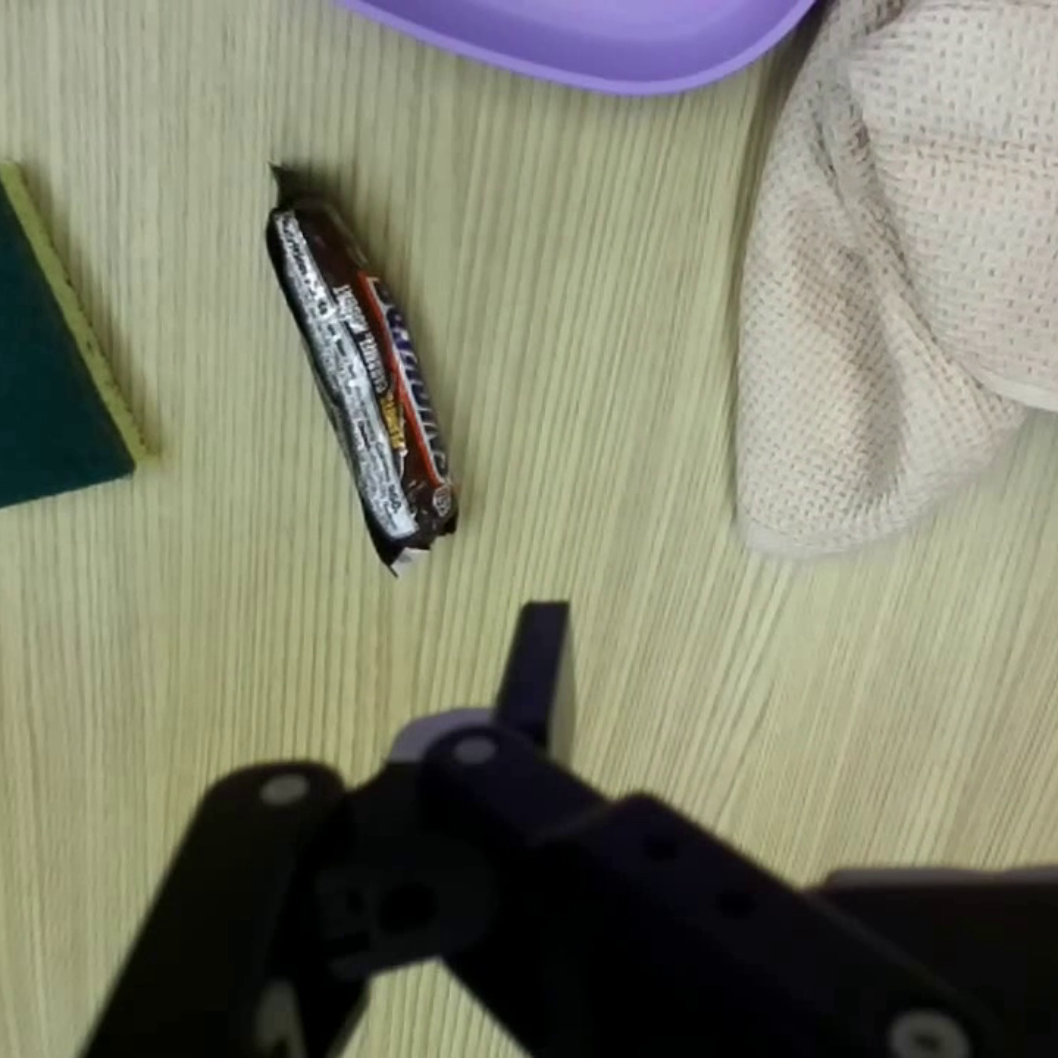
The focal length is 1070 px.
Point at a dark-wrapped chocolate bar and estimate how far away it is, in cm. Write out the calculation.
Position in the image: (353, 328)
Edge pixels: (295, 173), (431, 546)
Apparent span = √((431 - 295)² + (546 - 173)²) = 397 px
Actual span ≈ 13.0 cm
Depth = focal length · actual span / apparent span = 1070 · 13.0 / 397 = 35.0 cm
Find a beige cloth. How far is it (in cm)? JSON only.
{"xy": [994, 119], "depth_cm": 28.0}
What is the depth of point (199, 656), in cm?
42.9
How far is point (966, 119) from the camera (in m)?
0.277
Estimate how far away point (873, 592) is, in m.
0.407
